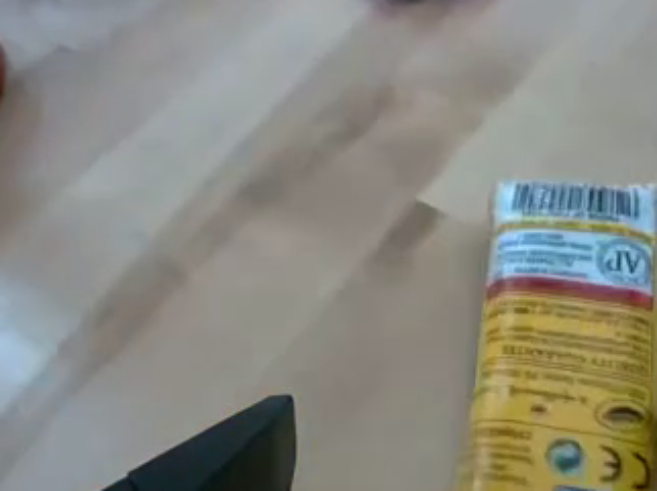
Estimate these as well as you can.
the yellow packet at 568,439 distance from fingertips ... 0.6 in
